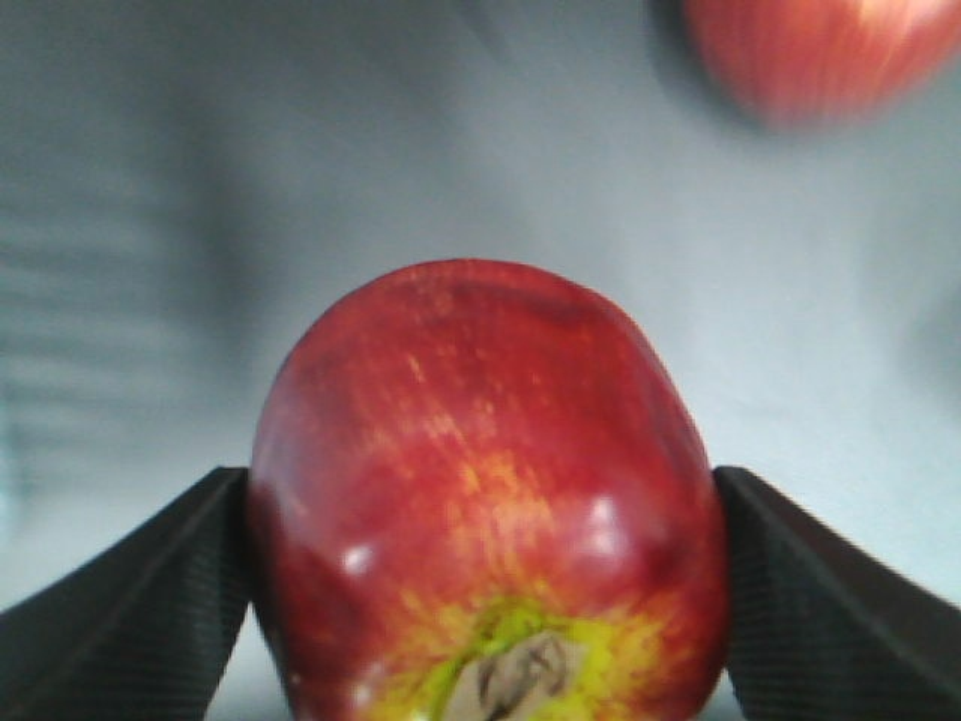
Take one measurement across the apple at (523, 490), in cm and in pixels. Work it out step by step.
Physical span ≈ 6.7 cm
Edge pixels: (250, 490), (715, 490)
Span in the image = 715 - 250 = 465 px
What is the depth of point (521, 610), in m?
0.089
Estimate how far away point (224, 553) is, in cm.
10.6
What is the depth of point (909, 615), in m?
0.077
